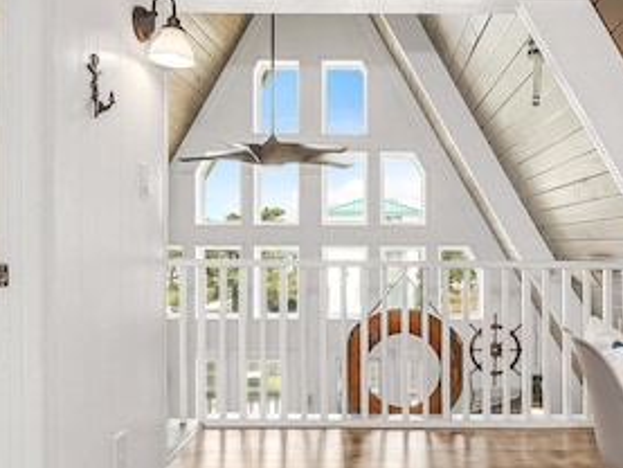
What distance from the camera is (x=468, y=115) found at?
506 cm

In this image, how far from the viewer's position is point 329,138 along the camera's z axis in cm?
704

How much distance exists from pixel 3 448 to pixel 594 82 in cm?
218

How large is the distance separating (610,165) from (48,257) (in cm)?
189

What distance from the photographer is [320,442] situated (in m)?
3.31

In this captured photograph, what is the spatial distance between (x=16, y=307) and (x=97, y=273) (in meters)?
0.37

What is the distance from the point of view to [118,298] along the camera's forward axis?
2365mm

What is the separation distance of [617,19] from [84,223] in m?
1.86

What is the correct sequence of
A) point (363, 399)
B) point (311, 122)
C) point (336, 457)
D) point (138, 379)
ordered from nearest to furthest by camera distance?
1. point (138, 379)
2. point (336, 457)
3. point (363, 399)
4. point (311, 122)

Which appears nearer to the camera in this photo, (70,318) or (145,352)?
(70,318)

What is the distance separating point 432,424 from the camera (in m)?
3.51

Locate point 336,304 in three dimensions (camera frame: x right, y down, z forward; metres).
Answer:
(0.29, 0.76, 7.53)

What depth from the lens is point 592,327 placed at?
177 centimetres

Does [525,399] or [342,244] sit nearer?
[525,399]

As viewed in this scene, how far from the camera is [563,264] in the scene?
3418 millimetres

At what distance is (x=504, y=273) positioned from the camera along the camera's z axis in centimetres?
345

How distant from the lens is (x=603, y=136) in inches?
96.5

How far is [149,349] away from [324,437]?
1113mm

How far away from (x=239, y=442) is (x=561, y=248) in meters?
2.78

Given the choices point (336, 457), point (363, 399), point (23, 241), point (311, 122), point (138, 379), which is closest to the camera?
point (23, 241)

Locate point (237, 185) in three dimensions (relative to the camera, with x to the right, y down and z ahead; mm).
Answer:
(-732, -492, 7331)

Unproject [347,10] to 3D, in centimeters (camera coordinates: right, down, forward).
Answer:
(15, -88, 277)

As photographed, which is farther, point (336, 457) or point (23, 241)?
point (336, 457)
